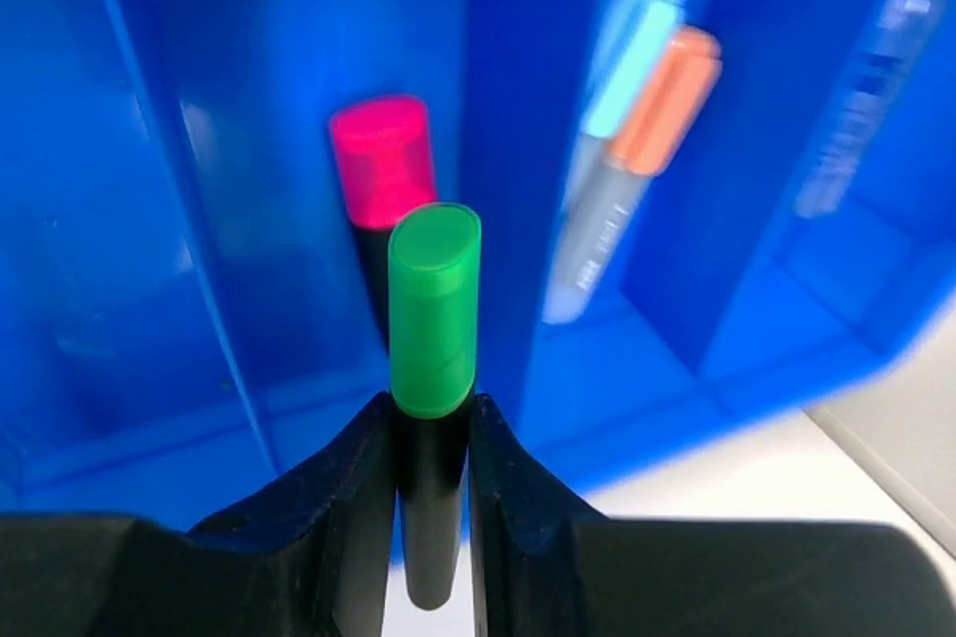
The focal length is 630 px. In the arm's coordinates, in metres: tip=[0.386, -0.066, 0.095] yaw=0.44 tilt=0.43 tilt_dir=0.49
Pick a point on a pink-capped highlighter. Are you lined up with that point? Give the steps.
Pink-capped highlighter: pixel (379, 161)
Spot straight below the gripper: (333, 212)
Offset right in the picture ~ 0.012 m
Offset up in the picture ~ 0.025 m
Picture right, in the arm's axes = (cos(yaw), sin(yaw)) = (cos(0.44), sin(0.44)) = (0.905, 0.426)
Picture up, in the arm's axes = (-sin(yaw), cos(yaw)) = (-0.426, 0.905)
Move = offset right * picture right + offset up * picture up = 0.012 * (0.905, 0.426) + 0.025 * (-0.426, 0.905) = (0.000, 0.028) m
Goal = tip + move = (0.386, -0.066) + (0.000, 0.028) = (0.386, -0.038) m
Length of the move = sqrt(0.000**2 + 0.028**2) = 0.028 m
Lined up (within 0.02 m)? 0.028 >= 0.02, so no
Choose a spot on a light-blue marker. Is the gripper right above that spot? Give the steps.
Light-blue marker: pixel (631, 44)
Spot straight below the gripper: (333, 212)
Offset right in the picture ~ 0.086 m
Offset up in the picture ~ 0.046 m
Picture right, in the arm's axes = (cos(yaw), sin(yaw)) = (cos(0.44), sin(0.44)) = (0.905, 0.426)
Picture up, in the arm's axes = (-sin(yaw), cos(yaw)) = (-0.426, 0.905)
Move = offset right * picture right + offset up * picture up = 0.086 * (0.905, 0.426) + 0.046 * (-0.426, 0.905) = (0.058, 0.078) m
Goal = tip + move = (0.386, -0.066) + (0.058, 0.078) = (0.444, 0.012) m
Length of the move = sqrt(0.058**2 + 0.078**2) = 0.097 m
Lined up (within 0.02 m)? 0.097 >= 0.02, so no
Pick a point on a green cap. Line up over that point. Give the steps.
Green cap: pixel (435, 305)
Spot straight below the gripper: (333, 212)
Offset right in the picture ~ -0.003 m
Offset up in the picture ~ 0.048 m, ignoring height (the point only appears below the landing spot because of the viewpoint)
Picture right, in the arm's axes = (cos(yaw), sin(yaw)) = (cos(0.44), sin(0.44)) = (0.905, 0.426)
Picture up, in the arm's axes = (-sin(yaw), cos(yaw)) = (-0.426, 0.905)
Move = offset right * picture right + offset up * picture up = -0.003 * (0.905, 0.426) + 0.048 * (-0.426, 0.905) = (-0.023, 0.042) m
Goal = tip + move = (0.386, -0.066) + (-0.023, 0.042) = (0.363, -0.024) m
Length of the move = sqrt((-0.023)**2 + 0.042**2) = 0.048 m
Lined up before the move (within 0.02 m)? 0.048 >= 0.02, so no
